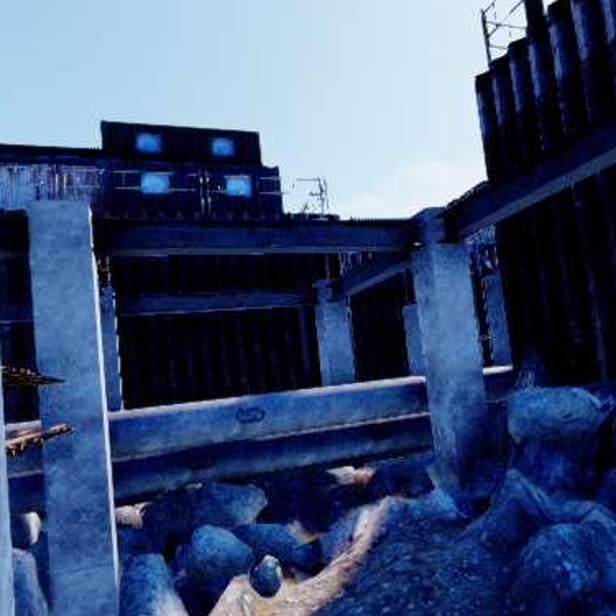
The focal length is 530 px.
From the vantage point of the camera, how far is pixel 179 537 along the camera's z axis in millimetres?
8587

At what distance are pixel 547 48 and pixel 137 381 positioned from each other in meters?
12.7

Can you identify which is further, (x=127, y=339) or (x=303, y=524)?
(x=127, y=339)

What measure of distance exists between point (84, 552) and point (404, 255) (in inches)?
243

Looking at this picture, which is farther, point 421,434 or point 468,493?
point 421,434

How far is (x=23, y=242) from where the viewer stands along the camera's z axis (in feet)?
20.6

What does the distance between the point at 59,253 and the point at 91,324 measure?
2.78ft

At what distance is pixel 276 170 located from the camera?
20.2 m

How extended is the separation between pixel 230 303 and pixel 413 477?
213 inches

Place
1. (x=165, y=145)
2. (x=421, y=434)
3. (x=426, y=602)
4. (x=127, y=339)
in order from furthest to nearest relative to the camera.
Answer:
1. (x=165, y=145)
2. (x=127, y=339)
3. (x=421, y=434)
4. (x=426, y=602)

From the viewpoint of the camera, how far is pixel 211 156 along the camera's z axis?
72.8ft

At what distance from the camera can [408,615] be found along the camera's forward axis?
383 centimetres

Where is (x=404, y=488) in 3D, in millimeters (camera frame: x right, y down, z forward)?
(1880, 3468, 9776)

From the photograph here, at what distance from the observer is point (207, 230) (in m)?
6.90

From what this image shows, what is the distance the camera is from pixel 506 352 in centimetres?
1350

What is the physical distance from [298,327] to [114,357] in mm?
7049

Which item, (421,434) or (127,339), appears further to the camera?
(127,339)

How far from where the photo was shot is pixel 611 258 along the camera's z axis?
7319mm

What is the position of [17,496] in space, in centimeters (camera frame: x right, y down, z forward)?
(-415, 274, 783)

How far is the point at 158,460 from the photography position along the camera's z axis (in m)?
8.46

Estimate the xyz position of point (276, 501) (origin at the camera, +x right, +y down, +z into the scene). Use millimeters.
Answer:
(-603, 3985, 10672)

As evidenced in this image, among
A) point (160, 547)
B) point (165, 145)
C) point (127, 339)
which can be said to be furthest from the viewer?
point (165, 145)

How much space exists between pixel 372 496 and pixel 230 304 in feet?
16.9
